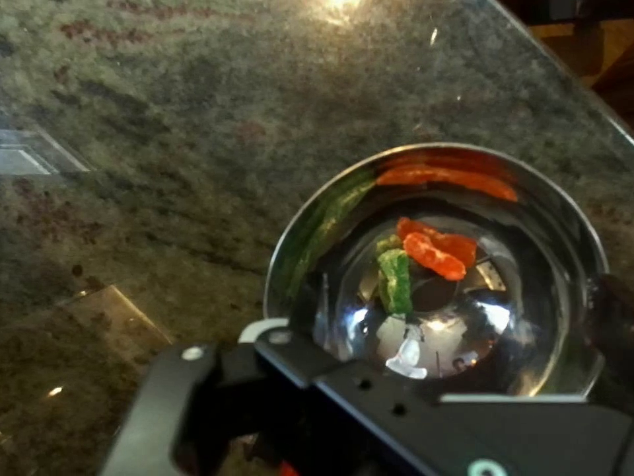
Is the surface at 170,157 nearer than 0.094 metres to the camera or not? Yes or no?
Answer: no
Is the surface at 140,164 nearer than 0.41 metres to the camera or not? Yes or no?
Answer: yes
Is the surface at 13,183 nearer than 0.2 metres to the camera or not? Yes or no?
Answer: no
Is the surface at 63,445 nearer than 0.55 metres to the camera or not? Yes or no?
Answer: yes
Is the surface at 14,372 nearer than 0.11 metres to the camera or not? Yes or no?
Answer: no
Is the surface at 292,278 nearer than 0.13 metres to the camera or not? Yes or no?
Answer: no
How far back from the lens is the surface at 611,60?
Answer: 0.994 metres or so.
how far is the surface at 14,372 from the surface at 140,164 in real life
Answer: My estimate is 0.130 metres.
